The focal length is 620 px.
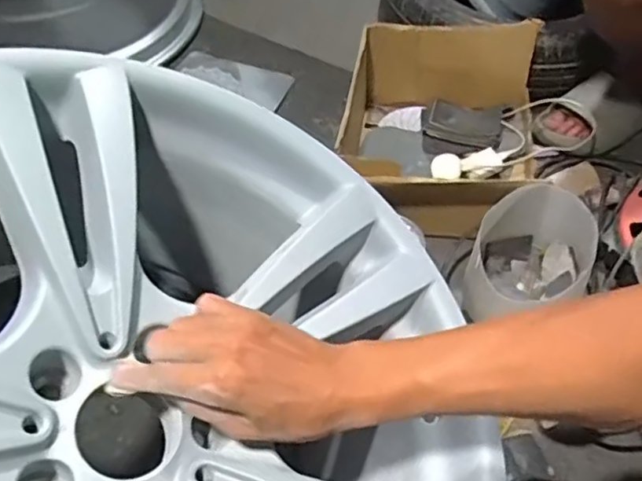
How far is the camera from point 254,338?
1.326 ft

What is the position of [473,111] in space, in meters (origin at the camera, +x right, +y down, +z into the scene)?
(0.259, -0.220, 1.041)

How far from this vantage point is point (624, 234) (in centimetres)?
81.6

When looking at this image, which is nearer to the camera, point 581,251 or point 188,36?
point 581,251

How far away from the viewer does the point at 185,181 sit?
56.7cm

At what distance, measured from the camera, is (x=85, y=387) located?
0.428 m

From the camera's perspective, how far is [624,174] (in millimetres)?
974

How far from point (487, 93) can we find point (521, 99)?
5.9cm

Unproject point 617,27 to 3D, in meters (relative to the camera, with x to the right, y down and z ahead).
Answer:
(0.371, -0.266, 0.759)

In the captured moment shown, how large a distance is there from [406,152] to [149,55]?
0.560m

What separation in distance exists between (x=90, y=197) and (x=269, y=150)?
156mm

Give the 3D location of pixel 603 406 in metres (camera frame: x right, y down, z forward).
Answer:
(0.161, 0.095, 0.347)

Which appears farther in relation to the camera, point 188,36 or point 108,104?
point 188,36

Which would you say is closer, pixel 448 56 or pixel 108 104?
pixel 108 104

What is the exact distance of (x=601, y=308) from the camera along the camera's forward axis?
1.164ft

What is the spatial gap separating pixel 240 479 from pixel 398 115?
763mm

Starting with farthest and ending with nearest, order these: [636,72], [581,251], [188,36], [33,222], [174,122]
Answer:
1. [188,36]
2. [636,72]
3. [581,251]
4. [174,122]
5. [33,222]

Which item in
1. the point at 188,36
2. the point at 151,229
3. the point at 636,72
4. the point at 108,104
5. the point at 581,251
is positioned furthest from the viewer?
the point at 188,36

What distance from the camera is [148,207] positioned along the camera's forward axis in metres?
0.622

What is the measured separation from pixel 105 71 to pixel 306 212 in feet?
0.665

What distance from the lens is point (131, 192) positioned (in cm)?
45.8

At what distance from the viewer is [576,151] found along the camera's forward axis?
0.972 meters

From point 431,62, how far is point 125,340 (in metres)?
0.748
